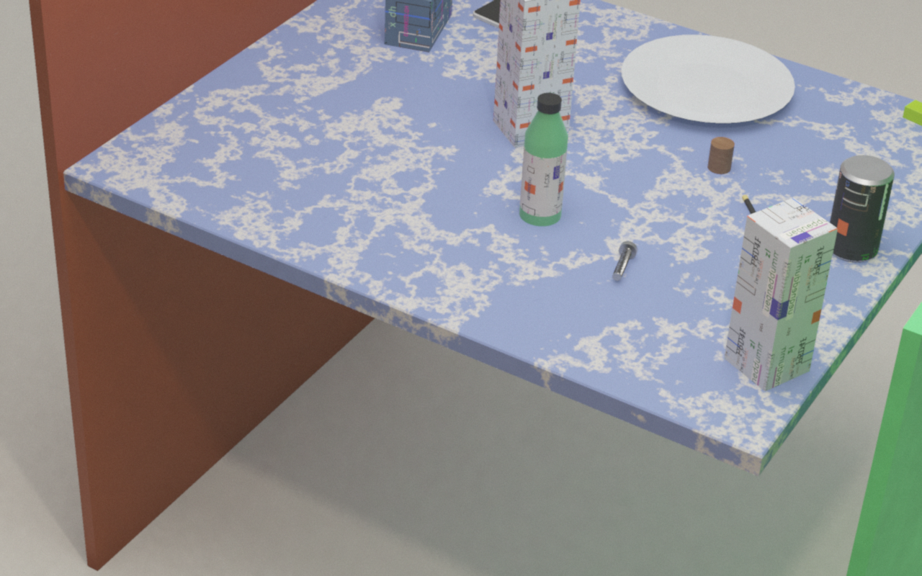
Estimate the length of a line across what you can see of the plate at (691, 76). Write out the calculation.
True size ≈ 24.2 cm
Opposite edges: (622, 66), (793, 91)
Size in the image = √((793 − 622)² + (91 − 66)²) = 173 px
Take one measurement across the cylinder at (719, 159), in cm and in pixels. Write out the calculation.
True size ≈ 4.9 cm
Opposite edges: (718, 174), (723, 137)
Size in the image = √((723 − 718)² + (174 − 137)²) = 37 px
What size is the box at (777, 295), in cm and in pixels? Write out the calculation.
True size ≈ 22.0 cm
Opposite edges: (759, 388), (796, 200)
Size in the image = √((796 − 759)² + (388 − 200)²) = 192 px
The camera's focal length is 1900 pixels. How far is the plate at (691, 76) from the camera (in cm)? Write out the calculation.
Distance = focal length × true size ÷ size in the image = 1900 × 24.2 ÷ 173 = 265.8 cm
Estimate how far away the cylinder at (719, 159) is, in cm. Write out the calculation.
Distance = focal length × true size ÷ size in the image = 1900 × 4.9 ÷ 37 = 251.6 cm
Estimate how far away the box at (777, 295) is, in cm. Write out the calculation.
Distance = focal length × true size ÷ size in the image = 1900 × 22.0 ÷ 192 = 217.7 cm
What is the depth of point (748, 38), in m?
4.31
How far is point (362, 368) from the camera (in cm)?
330.2
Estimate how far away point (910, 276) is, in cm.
359.3
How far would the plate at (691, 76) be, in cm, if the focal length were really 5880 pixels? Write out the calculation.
Distance = focal length × true size ÷ size in the image = 5880 × 24.2 ÷ 173 = 822.5 cm
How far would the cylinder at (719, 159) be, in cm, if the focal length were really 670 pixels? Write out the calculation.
Distance = focal length × true size ÷ size in the image = 670 × 4.9 ÷ 37 = 88.7 cm
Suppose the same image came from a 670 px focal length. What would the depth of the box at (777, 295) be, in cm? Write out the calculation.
Distance = focal length × true size ÷ size in the image = 670 × 22.0 ÷ 192 = 76.8 cm
